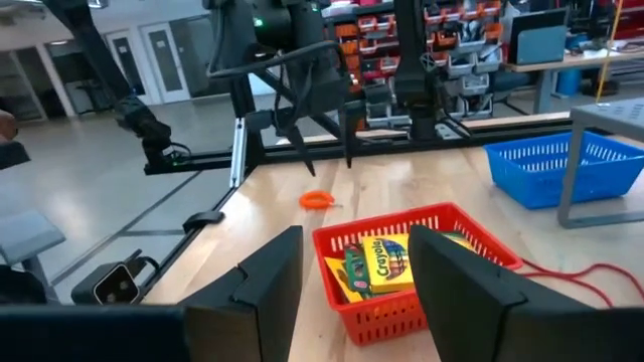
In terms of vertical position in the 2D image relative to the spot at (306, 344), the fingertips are further up.
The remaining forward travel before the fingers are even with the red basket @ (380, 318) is 101 mm.
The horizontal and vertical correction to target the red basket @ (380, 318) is 33 mm to the right and 130 mm down.
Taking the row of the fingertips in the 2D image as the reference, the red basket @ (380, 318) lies below it.
